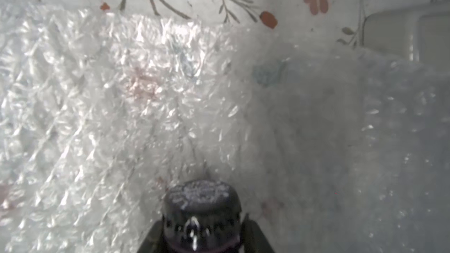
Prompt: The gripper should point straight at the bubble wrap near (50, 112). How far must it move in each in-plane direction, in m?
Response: Jog 0.07 metres left and 0.04 metres up.

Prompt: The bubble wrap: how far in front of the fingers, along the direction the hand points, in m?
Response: 0.02 metres in the pointing direction.

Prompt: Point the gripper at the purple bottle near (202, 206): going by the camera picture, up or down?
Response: Nudge it up.

